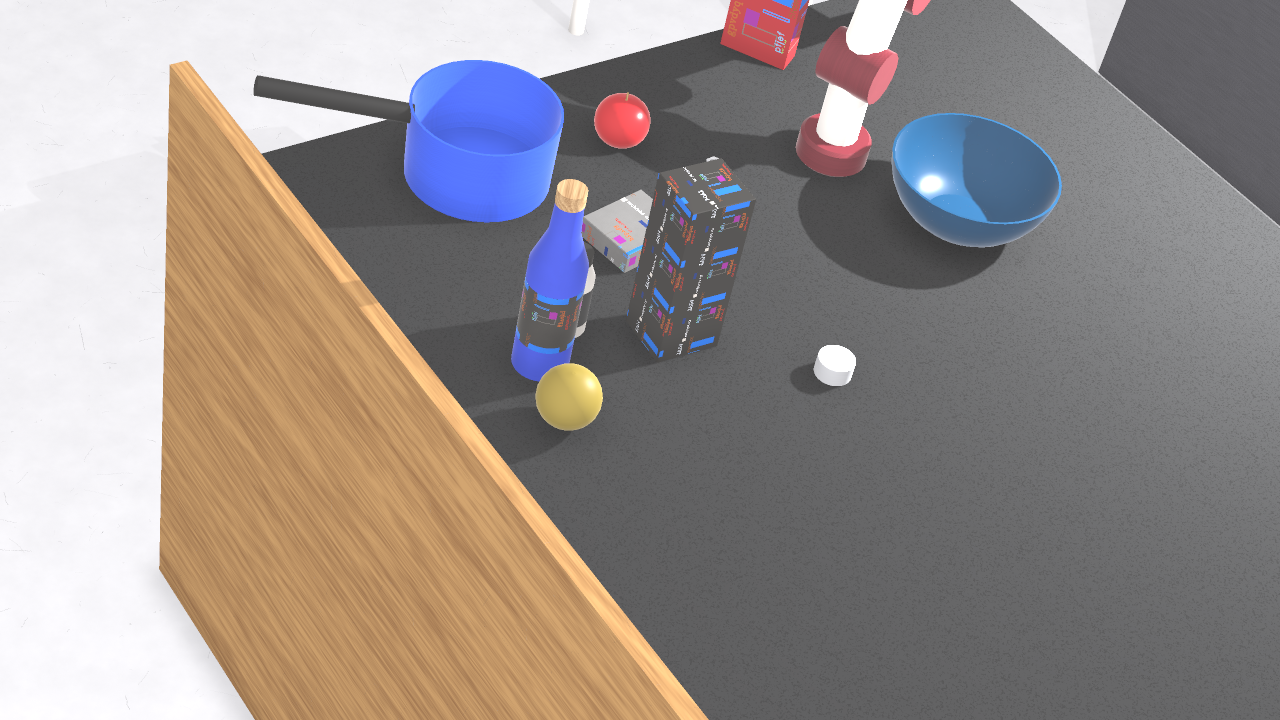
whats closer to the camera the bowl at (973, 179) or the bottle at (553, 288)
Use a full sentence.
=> Of the bowl at (973, 179) and the bottle at (553, 288), the lower depth value goes to the bottle.
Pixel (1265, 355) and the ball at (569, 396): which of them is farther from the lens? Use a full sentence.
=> When pixel (1265, 355) and the ball at (569, 396) are compared by camera distance, the farther is pixel (1265, 355).
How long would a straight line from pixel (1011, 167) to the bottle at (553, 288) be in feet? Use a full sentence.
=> The actual distance between pixel (1011, 167) and the bottle at (553, 288) is close to 2.3 ft.
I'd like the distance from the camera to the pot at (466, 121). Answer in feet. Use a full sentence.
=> The camera is separated from the pot at (466, 121) by 8.0 ft.
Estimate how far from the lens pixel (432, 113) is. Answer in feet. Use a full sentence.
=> Looking through the camera, pixel (432, 113) is about 7.9 ft away.
